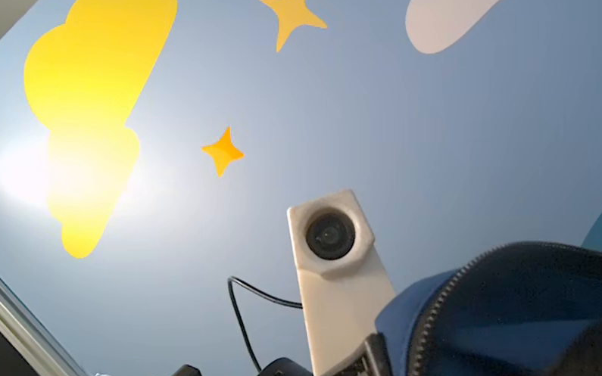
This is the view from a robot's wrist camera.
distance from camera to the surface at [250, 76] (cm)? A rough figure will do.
77 centimeters
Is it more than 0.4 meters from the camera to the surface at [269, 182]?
Yep
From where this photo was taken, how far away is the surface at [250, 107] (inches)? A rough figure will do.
30 inches
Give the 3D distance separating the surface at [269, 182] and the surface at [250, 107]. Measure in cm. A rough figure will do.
10 centimeters
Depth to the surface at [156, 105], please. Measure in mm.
799 millimeters
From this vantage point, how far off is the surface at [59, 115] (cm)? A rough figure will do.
83 centimeters
